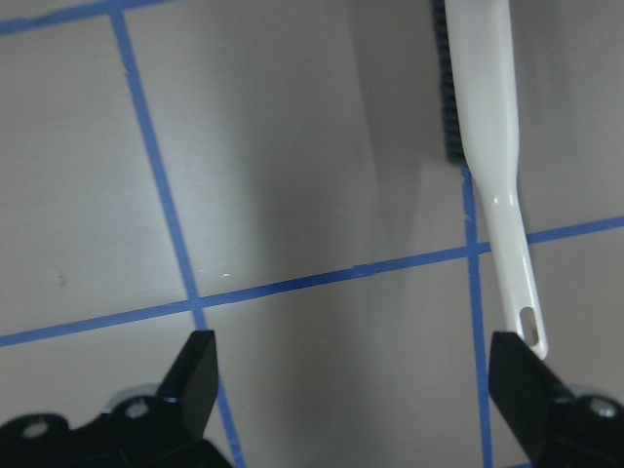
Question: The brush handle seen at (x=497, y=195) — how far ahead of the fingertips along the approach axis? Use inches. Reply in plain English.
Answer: 6.5 in or so.

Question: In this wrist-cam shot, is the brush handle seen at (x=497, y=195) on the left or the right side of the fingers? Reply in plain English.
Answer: From what I can see, right.

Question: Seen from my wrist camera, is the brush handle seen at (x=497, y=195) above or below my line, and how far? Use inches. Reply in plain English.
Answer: 1.2 in up relative to the gripper axis.

